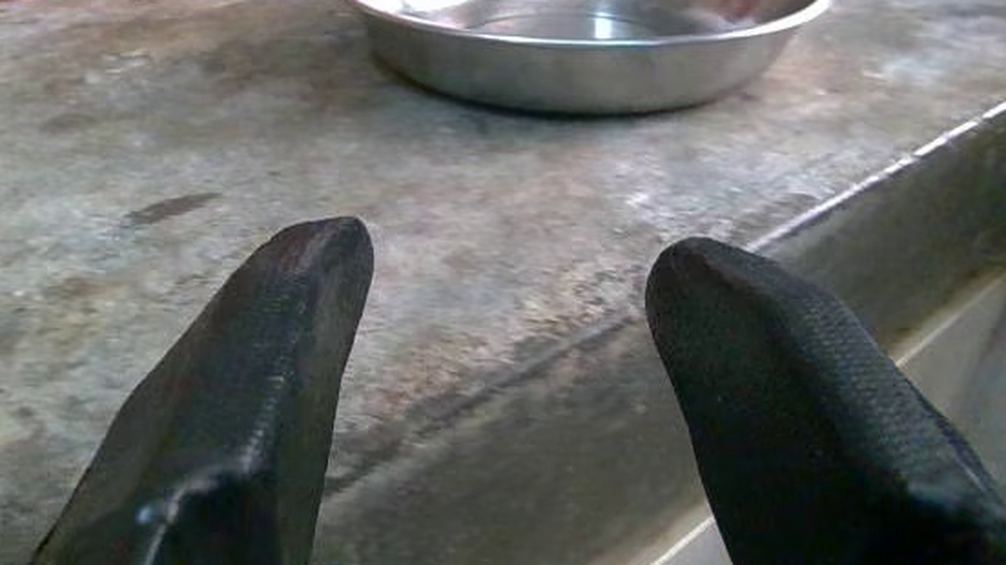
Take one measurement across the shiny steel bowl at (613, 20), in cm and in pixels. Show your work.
Actual span ≈ 13.5 cm
Opposite edges: (365, 20), (811, 20)
Span in pixels = 811 − 365 = 446 px
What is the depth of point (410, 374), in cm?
12.8
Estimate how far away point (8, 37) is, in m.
0.315
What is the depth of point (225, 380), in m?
0.065
